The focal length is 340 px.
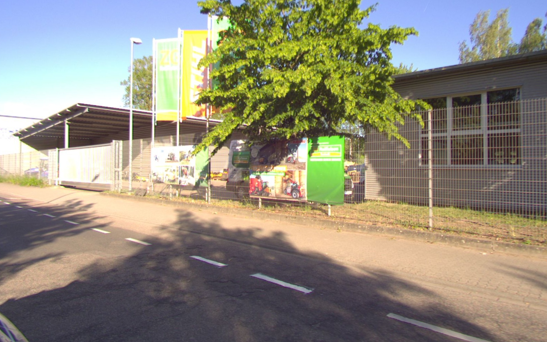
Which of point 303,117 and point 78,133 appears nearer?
point 303,117

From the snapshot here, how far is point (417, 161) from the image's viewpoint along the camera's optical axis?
38.4 ft

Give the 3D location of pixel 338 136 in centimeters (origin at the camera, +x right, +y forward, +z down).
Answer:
(198, 1042, -101)

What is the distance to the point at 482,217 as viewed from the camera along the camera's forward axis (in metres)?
9.32

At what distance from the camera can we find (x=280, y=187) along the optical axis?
9893 millimetres

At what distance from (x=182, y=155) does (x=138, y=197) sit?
3.46 meters

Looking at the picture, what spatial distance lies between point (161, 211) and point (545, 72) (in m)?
12.7

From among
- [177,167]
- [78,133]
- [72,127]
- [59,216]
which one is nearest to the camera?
[59,216]

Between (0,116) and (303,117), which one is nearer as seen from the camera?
(303,117)

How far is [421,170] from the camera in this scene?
11.6 m

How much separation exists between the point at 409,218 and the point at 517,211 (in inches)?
137

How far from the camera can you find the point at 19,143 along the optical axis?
41.2m

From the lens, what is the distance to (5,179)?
33.9m

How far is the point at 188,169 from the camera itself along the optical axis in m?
13.0

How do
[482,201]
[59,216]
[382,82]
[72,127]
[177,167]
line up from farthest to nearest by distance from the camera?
1. [72,127]
2. [177,167]
3. [59,216]
4. [482,201]
5. [382,82]

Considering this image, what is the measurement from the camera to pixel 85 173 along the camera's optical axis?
20.7 m

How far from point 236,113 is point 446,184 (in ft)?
23.3

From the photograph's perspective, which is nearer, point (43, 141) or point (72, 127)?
point (72, 127)

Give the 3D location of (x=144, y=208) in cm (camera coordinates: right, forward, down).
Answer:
(-492, 1324, 139)

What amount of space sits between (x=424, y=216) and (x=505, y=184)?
9.59 feet

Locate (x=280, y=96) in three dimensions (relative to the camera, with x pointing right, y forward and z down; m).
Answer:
(0.17, 8.15, -1.73)

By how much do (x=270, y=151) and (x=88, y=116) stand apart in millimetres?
23866

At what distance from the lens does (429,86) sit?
448 inches
